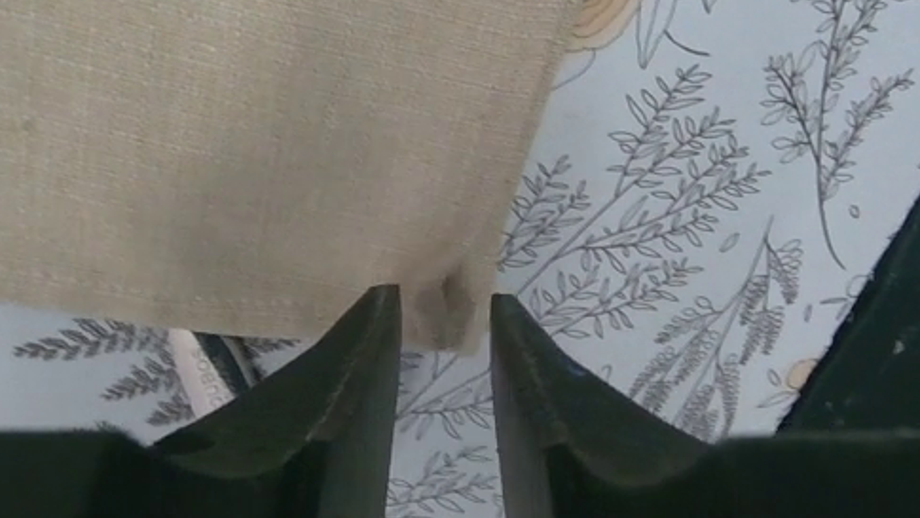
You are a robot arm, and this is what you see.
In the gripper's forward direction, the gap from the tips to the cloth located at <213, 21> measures 0.033 metres.
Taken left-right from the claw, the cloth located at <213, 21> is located 0.042 metres left.
